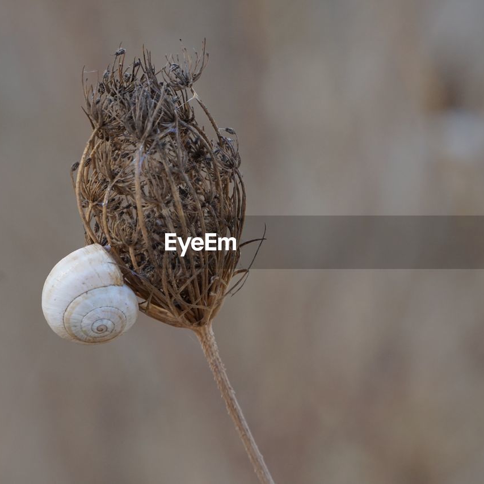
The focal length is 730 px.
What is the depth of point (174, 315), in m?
0.117
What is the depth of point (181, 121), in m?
0.110
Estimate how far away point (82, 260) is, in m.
0.108
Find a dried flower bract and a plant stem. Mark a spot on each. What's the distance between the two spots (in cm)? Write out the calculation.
Dried flower bract: at (160, 185), depth ≈ 10.7 cm
Plant stem: at (232, 403), depth ≈ 12.3 cm
Gap across the image ≈ 3.7 cm
Depth gap = 12.3 − 10.7 = 1.6 cm
Distance = √(gap across the image² + depth gap²) = √(3.7² + 1.6²) = 4.0 cm
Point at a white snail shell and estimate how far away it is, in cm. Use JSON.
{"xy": [88, 297], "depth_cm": 10.7}
